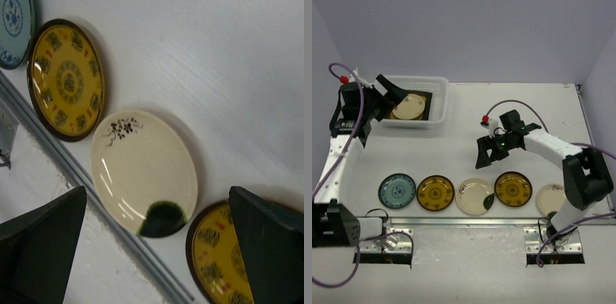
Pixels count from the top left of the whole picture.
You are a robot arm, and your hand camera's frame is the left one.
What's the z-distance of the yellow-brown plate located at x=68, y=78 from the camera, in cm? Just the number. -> 32.6
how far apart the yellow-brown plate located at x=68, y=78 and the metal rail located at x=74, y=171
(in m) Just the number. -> 0.133
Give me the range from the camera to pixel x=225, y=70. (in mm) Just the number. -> 215
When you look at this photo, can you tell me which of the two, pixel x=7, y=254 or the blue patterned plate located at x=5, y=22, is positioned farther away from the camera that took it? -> blue patterned plate located at x=5, y=22
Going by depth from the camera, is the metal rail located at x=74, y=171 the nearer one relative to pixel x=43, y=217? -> No
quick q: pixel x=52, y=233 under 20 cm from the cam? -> Yes
